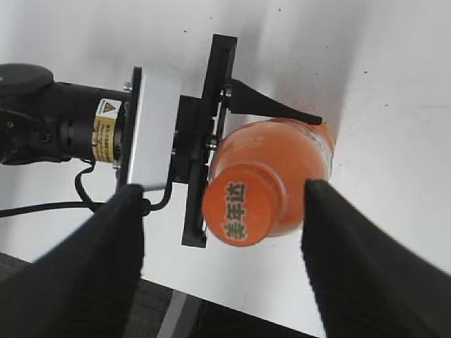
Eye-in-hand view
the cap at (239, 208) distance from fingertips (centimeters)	2.7
